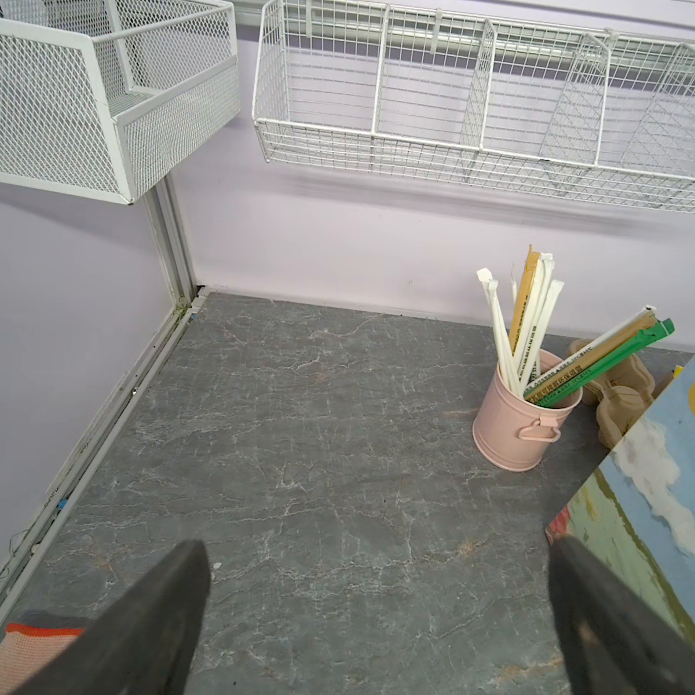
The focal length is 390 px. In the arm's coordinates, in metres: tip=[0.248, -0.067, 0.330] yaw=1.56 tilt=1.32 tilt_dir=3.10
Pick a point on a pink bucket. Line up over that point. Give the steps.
Pink bucket: pixel (516, 428)
Where the gripper would land: below the image
Gap right in the image ≈ 0.195 m
Gap up in the image ≈ 0.234 m
Image right, in the arm's axes = (cos(yaw), sin(yaw)) = (cos(1.56), sin(1.56)) = (0.011, 1.000)
Image up, in the arm's axes = (-sin(yaw), cos(yaw)) = (-1.000, 0.011)
Move = gap right × image right + gap up × image up = 0.195 × (0.011, 1.000) + 0.234 × (-1.000, 0.011) = (-0.232, 0.198) m
New position = tip + move = (0.248, -0.067) + (-0.232, 0.198) = (0.016, 0.131) m
Distance to move = √((-0.232)² + 0.198²) = 0.305 m
Already lined up (within 0.02 m)? 0.305 ≥ 0.02, so no
